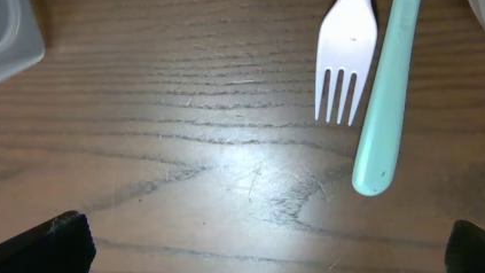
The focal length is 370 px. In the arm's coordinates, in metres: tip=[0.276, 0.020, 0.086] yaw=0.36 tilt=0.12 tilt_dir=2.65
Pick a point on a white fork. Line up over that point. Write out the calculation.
White fork: at (347, 36)
Where the gripper would land: (280, 114)
Offset right in the picture ≈ 0.029 m
Offset up in the picture ≈ 0.040 m
Picture right, in the arm's axes = (cos(yaw), sin(yaw)) = (cos(0.36), sin(0.36)) = (0.936, 0.352)
Picture up, in the arm's axes = (-sin(yaw), cos(yaw)) = (-0.352, 0.936)
Move = offset right × picture right + offset up × picture up = 0.029 × (0.936, 0.352) + 0.040 × (-0.352, 0.936) = (0.013, 0.048) m
Target = tip + move = (0.276, 0.020) + (0.013, 0.048) = (0.289, 0.068) m
Length of the move = √(0.013² + 0.048²) = 0.050 m
Lined up already (within 0.02 m)? 0.050 ≥ 0.02, so no
